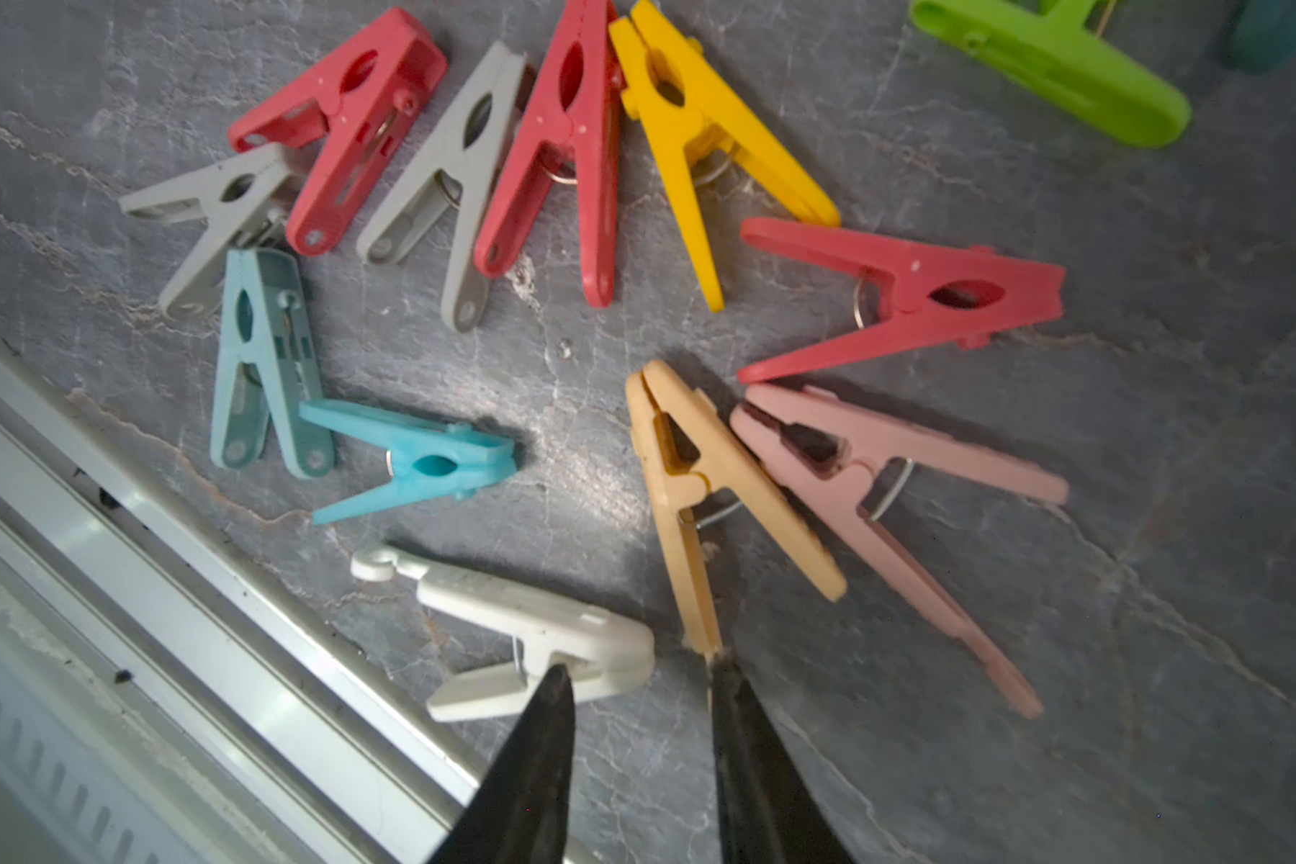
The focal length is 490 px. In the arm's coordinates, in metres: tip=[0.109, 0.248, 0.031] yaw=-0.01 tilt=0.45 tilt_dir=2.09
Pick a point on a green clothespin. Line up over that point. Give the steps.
Green clothespin: pixel (1042, 49)
Where the gripper would land: (650, 656)
Gap right in the picture ≈ 0.067 m
Gap up in the picture ≈ 0.110 m
Picture right, in the arm's axes = (cos(yaw), sin(yaw)) = (cos(-0.01), sin(-0.01)) = (1.000, -0.010)
Picture up, in the arm's axes = (-sin(yaw), cos(yaw)) = (0.010, 1.000)
Move = gap right · picture right + gap up · picture up = 0.067 · (1.000, -0.010) + 0.110 · (0.010, 1.000) = (0.068, 0.109) m
Target = tip + move = (0.109, 0.248) + (0.068, 0.109) = (0.177, 0.357) m
Length of the move = √(0.068² + 0.109²) = 0.128 m
Lined up to begin with (within 0.02 m)? 0.128 ≥ 0.02, so no
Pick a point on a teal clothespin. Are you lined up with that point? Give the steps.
Teal clothespin: pixel (265, 367)
Where the gripper would land: (650, 656)
Gap right in the picture ≈ -0.097 m
Gap up in the picture ≈ 0.060 m
Picture right, in the arm's axes = (cos(yaw), sin(yaw)) = (cos(-0.01), sin(-0.01)) = (1.000, -0.010)
Picture up, in the arm's axes = (-sin(yaw), cos(yaw)) = (0.010, 1.000)
Move = gap right · picture right + gap up · picture up = -0.097 · (1.000, -0.010) + 0.060 · (0.010, 1.000) = (-0.096, 0.061) m
Target = tip + move = (0.109, 0.248) + (-0.096, 0.061) = (0.013, 0.309) m
Length of the move = √((-0.096)² + 0.061²) = 0.114 m
Lined up (within 0.02 m)? 0.114 ≥ 0.02, so no
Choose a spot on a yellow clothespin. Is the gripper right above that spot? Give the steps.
Yellow clothespin: pixel (697, 127)
Where the gripper would land: (650, 656)
Gap right in the picture ≈ 0.009 m
Gap up in the picture ≈ 0.102 m
Picture right, in the arm's axes = (cos(yaw), sin(yaw)) = (cos(-0.01), sin(-0.01)) = (1.000, -0.010)
Picture up, in the arm's axes = (-sin(yaw), cos(yaw)) = (0.010, 1.000)
Move = gap right · picture right + gap up · picture up = 0.009 · (1.000, -0.010) + 0.102 · (0.010, 1.000) = (0.010, 0.102) m
Target = tip + move = (0.109, 0.248) + (0.010, 0.102) = (0.119, 0.350) m
Length of the move = √(0.010² + 0.102²) = 0.102 m
Lined up (within 0.02 m)? 0.102 ≥ 0.02, so no
